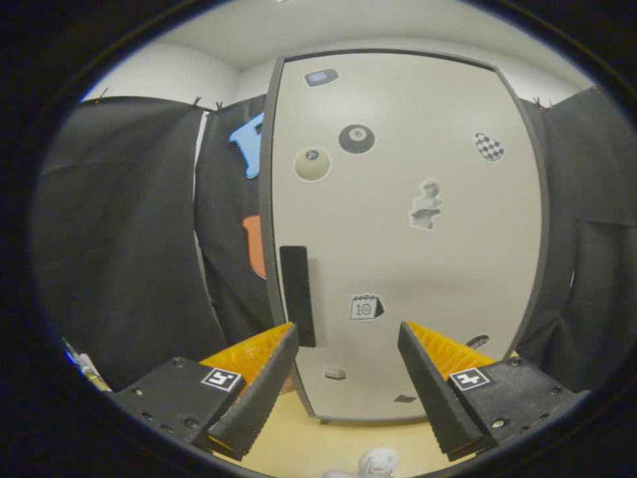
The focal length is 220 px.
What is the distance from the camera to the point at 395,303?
0.808ft

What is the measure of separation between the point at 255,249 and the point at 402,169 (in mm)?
865

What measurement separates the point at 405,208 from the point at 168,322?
112.4cm

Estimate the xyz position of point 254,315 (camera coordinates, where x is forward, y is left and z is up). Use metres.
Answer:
(0.997, 0.330, -0.428)

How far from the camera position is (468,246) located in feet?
0.698

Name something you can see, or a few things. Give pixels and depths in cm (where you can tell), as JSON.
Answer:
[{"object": "cream billiard ball", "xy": [312, 163], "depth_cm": 24.9}, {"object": "dark vertical handle strip", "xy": [297, 296], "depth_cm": 26.4}, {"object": "shoe cabinet", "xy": [403, 232], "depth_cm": 23.2}, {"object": "calendar sticker", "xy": [365, 307], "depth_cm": 25.7}, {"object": "small dark badge", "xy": [320, 78]}, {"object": "white shoe", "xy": [373, 463]}]

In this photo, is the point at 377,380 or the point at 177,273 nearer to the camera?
the point at 377,380

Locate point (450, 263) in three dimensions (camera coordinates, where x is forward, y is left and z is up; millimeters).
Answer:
(222, -154, -32)

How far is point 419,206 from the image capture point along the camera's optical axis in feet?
0.732

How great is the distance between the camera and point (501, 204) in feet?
0.631

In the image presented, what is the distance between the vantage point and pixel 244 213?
38.79 inches

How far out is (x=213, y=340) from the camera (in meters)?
0.975

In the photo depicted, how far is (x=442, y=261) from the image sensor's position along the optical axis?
0.224m

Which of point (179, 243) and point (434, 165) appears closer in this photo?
point (434, 165)

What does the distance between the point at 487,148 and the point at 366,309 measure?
0.286 m

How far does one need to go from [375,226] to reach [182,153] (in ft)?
3.764

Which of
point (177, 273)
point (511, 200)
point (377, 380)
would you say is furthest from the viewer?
point (177, 273)

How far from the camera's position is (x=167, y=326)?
0.782 metres
